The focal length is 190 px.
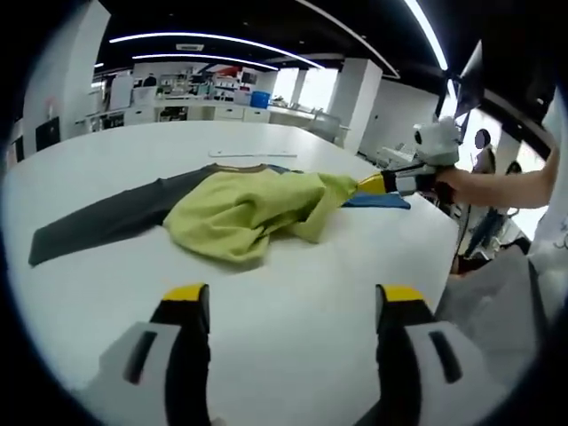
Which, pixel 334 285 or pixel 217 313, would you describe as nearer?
pixel 217 313

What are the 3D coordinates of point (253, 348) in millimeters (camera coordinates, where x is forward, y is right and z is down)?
(135, -34, 124)

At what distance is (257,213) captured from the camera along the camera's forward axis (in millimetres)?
247

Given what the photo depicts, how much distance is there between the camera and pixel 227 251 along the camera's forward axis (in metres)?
0.21

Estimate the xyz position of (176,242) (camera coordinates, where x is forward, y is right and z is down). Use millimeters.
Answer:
(206, -146, 41)

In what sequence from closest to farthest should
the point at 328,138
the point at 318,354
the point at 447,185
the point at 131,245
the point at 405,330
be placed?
the point at 405,330 → the point at 318,354 → the point at 131,245 → the point at 447,185 → the point at 328,138

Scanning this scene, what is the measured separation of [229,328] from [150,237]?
0.16 m

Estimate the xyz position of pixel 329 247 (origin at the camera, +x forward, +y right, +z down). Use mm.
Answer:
(277, 58, 55)

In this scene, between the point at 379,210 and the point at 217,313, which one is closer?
the point at 217,313

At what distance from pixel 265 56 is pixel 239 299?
7.25 metres

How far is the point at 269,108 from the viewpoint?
8.353ft

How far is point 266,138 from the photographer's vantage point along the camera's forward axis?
73.4cm

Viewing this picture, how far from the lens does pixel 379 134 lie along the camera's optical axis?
4.50 metres

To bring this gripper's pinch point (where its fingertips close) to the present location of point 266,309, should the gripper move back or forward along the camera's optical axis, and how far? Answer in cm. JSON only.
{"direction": "forward", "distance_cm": 4.9}

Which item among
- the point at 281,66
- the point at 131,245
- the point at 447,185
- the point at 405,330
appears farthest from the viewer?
the point at 281,66

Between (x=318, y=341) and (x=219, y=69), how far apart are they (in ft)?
23.69

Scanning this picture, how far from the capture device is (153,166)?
348 millimetres

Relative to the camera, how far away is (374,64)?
3.16m

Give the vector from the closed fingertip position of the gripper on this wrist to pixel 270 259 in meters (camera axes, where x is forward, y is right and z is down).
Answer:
(0.106, -0.024, 0.011)

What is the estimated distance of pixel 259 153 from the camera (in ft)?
1.82

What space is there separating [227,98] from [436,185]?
6.18m

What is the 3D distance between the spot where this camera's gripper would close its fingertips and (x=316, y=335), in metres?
0.09

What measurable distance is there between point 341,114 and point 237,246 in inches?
182.67

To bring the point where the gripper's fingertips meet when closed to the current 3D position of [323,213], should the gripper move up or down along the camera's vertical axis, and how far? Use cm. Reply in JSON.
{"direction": "up", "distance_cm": 4.7}

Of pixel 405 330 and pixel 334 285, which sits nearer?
pixel 405 330

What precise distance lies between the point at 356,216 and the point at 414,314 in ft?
1.05

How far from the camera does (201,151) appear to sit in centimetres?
47.6
